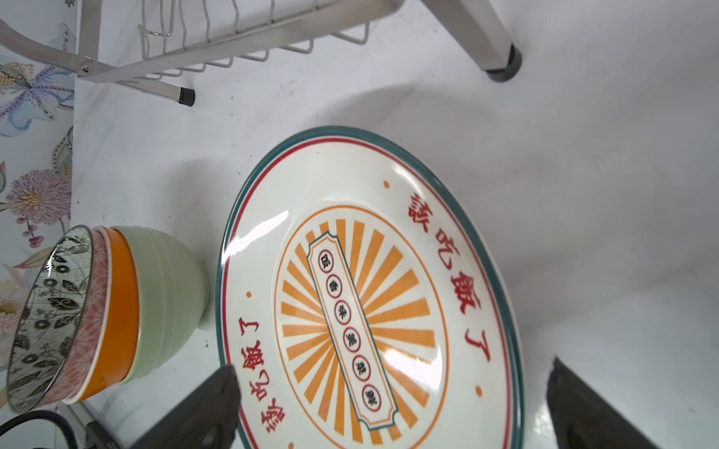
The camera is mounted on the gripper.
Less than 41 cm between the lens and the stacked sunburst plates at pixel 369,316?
Yes

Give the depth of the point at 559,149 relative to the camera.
Roughly 12.9 cm

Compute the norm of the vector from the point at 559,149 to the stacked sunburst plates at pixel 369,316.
Roughly 11.7 cm

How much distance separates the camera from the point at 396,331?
Roughly 16.4 cm

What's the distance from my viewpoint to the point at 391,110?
Roughly 18.3 cm

